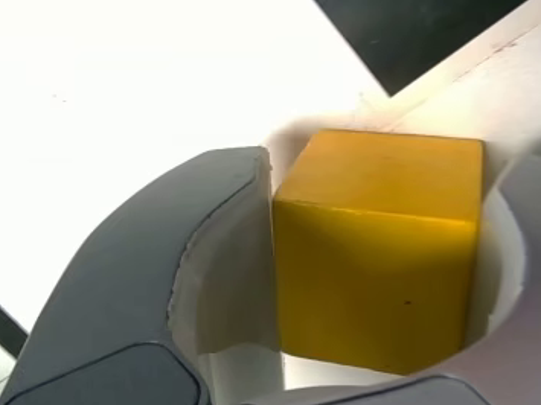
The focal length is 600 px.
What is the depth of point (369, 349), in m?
0.126
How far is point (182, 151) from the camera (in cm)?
16.9
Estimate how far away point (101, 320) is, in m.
0.082
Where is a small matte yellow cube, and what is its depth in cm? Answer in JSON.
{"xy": [377, 210], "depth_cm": 11.3}
